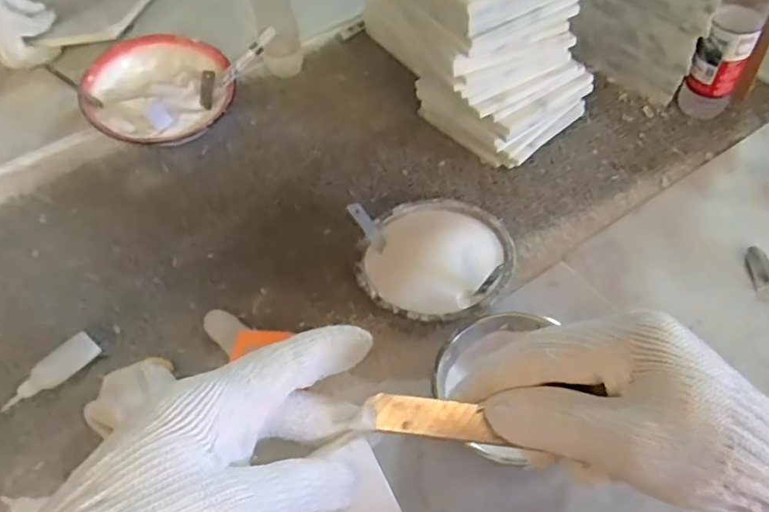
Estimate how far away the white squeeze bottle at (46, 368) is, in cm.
59.3
